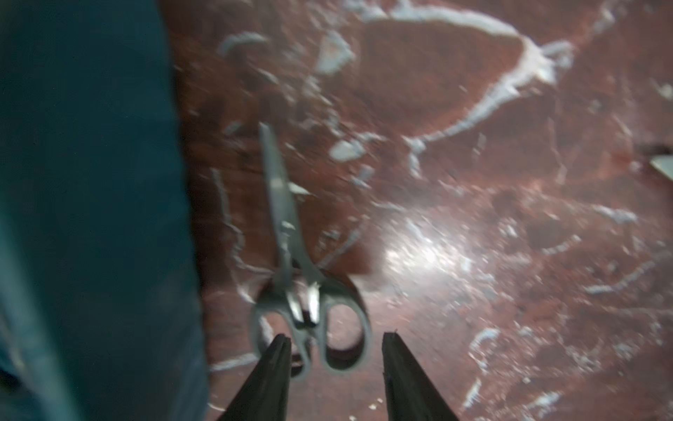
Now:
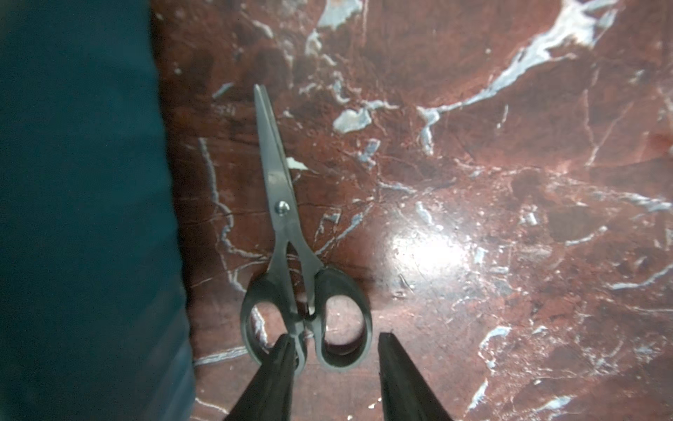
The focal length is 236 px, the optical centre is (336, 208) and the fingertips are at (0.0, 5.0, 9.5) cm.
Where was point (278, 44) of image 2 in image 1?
[281, 88]
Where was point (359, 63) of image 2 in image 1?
[351, 102]
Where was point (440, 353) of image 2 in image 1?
[434, 355]
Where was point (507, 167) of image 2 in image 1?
[486, 186]
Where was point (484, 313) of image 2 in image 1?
[473, 317]
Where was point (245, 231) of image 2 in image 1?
[254, 249]
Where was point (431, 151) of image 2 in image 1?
[417, 175]
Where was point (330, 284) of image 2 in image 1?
[331, 294]
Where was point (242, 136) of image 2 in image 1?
[251, 166]
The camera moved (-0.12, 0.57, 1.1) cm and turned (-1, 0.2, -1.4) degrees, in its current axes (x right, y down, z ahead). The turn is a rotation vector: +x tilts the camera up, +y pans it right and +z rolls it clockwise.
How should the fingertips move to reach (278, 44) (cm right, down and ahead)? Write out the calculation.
In image 1: (281, 88)
Lens distortion: small
Without the rotation = (281, 88) rotated by (1, -0.2, 1.4) degrees = (283, 81)
Shift in y = 81 − 44 = 37 px
Pixels from centre = 81 − 208 = -127 px
Depth = (focal length × move down − pixels from centre × move ahead) ÷ shift = (236 × 0.57 − (-127) × 1.1) ÷ 37 = (134.52 − (-139.7)) ÷ 37 = 274.22 ÷ 37 = 7.4 cm
Right of the camera ≈ -1.8 cm
Down from the camera ≈ -4.8 cm
From the fingertips = (right, down, depth) − fingertips = (-1.8, -4.8, 7.4) − (0.0, 5.0, 9.5) = (-1.8, -9.8, -2.1) cm
Would closing now pinch that exact spot? no
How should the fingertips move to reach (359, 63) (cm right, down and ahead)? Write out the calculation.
In image 1: (351, 102)
Lens distortion: small
Without the rotation = (351, 102) rotated by (1, -0.2, 1.4) degrees = (353, 97)
Shift in y = 97 − 63 = 34 px
Pixels from centre = 97 − 208 = -111 px
Depth = (focal length × move down − pixels from centre × move ahead) ÷ shift = (236 × 0.57 − (-111) × 1.1) ÷ 34 = (134.52 − (-122.1)) ÷ 34 = 256.62 ÷ 34 = 7.5 cm
Right of the camera ≈ 0.8 cm
Down from the camera ≈ -4.4 cm
From the fingertips = (right, down, depth) − fingertips = (0.8, -4.4, 7.5) − (0.0, 5.0, 9.5) = (0.8, -9.4, -2.0) cm
Would closing now pinch that exact spot? no
